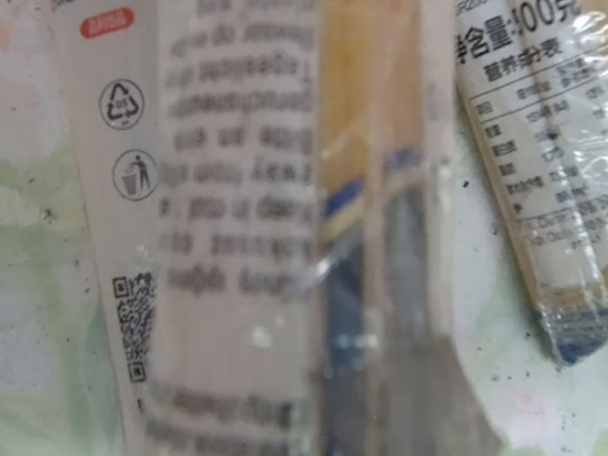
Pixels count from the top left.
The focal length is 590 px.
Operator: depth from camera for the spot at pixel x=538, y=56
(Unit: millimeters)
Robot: Roughly 149 millimeters.
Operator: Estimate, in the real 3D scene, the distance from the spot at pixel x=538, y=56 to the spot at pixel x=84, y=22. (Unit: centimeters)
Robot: About 11.2 centimeters apart.
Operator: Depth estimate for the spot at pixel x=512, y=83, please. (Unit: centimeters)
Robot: Roughly 15.5 centimeters.
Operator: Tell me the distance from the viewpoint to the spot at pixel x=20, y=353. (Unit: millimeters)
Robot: That's 165 millimeters.
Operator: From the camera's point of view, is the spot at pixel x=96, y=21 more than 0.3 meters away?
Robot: No.
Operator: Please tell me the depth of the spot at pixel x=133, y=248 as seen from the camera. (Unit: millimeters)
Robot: About 138 millimeters.
